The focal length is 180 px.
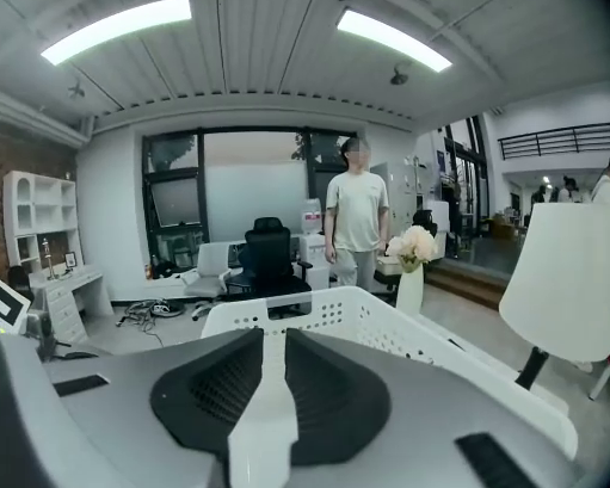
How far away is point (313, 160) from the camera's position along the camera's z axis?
2799 millimetres

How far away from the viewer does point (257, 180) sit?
2.63 metres

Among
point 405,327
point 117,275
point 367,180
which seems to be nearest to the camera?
point 405,327

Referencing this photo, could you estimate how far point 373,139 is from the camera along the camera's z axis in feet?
9.00

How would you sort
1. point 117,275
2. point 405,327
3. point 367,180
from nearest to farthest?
1. point 405,327
2. point 367,180
3. point 117,275

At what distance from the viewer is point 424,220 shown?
1.87 metres

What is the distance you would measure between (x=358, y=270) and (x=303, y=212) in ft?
3.60

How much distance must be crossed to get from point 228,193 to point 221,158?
57.9cm

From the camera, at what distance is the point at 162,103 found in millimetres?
1619

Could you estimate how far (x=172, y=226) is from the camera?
7.606 ft

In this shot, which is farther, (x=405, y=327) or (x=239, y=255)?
(x=239, y=255)

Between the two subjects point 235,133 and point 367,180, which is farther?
point 235,133

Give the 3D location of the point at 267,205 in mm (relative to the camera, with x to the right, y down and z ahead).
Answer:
(-567, -597, 2723)

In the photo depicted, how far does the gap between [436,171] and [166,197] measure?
4.53 metres

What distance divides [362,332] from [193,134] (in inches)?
125.14

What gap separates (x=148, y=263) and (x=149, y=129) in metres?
2.02

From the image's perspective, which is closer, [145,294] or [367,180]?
[367,180]

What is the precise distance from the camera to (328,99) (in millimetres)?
2369

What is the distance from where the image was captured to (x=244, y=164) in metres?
2.53

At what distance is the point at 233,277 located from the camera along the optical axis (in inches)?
82.33

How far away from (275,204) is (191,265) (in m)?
1.66

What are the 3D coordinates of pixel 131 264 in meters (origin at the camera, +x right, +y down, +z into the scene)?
(-2.400, 0.298, 1.843)

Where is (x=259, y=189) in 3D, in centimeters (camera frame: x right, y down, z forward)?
(-68.7, -85.3, 265.2)
